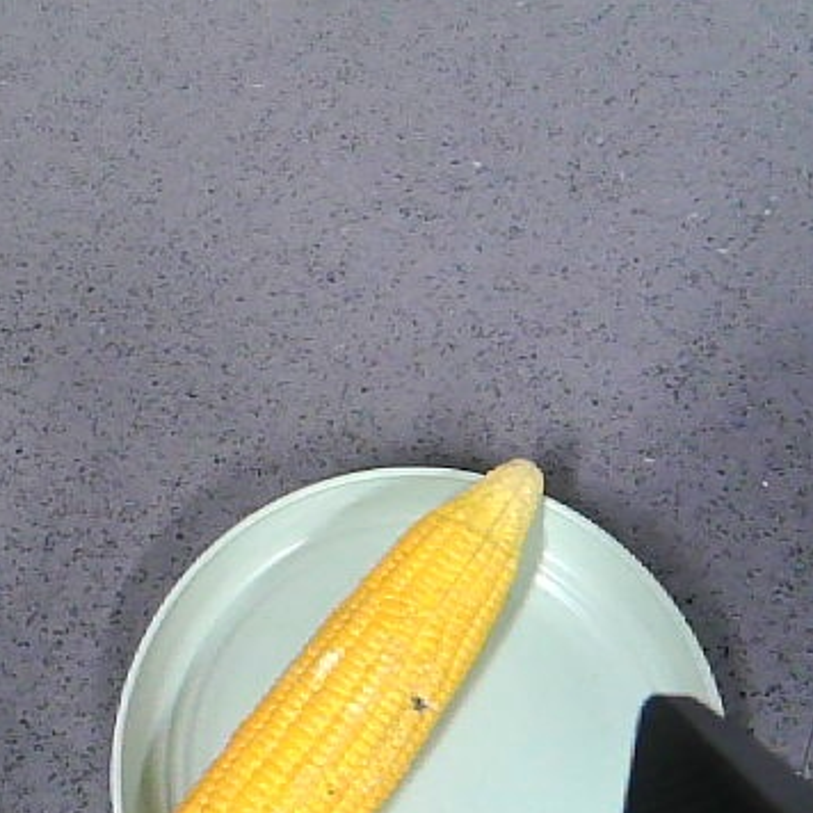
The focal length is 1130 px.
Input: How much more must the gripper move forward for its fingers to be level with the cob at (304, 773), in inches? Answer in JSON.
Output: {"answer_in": 7.2}
